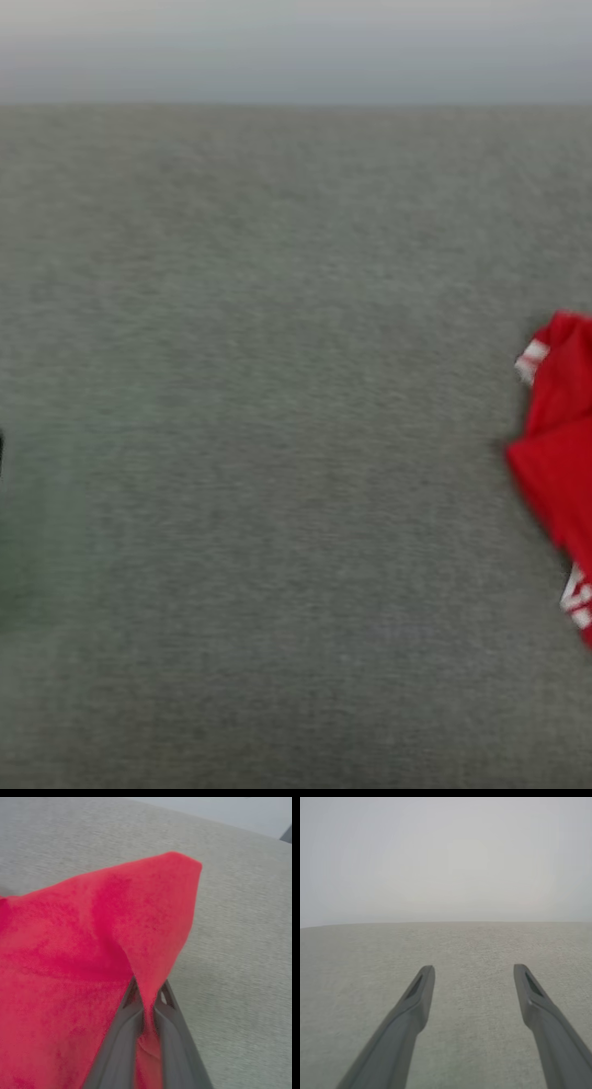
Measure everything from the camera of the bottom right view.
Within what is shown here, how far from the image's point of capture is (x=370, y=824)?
43.8 centimetres

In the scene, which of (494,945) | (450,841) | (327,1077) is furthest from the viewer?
(450,841)

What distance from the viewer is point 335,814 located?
1.397 ft

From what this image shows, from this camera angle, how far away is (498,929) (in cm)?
35.5

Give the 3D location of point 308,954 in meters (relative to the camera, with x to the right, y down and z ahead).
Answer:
(-0.203, 0.016, 0.325)

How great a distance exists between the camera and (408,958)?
0.974 feet

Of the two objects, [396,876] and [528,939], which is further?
[396,876]

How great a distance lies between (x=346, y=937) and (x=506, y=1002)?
0.917ft

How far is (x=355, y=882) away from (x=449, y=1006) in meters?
0.419

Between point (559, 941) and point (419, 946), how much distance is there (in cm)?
23.2

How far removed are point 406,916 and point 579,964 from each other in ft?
1.425

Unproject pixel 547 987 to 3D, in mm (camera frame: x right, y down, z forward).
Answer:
(127, 56, 236)

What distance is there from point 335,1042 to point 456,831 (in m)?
0.444

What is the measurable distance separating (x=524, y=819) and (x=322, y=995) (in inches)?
20.11

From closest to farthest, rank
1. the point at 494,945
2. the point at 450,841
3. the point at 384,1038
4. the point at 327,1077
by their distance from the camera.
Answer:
the point at 384,1038, the point at 327,1077, the point at 494,945, the point at 450,841

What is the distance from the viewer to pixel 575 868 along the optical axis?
1.654ft

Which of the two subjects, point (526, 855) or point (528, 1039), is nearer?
point (528, 1039)

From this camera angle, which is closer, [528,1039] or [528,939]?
[528,1039]

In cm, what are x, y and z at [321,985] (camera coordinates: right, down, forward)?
(-15.1, 5.1, 26.6)

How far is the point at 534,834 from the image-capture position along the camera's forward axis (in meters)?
0.452

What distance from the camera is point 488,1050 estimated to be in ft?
0.607

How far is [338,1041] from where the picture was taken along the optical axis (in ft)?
0.671

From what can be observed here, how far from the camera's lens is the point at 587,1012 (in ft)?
0.668
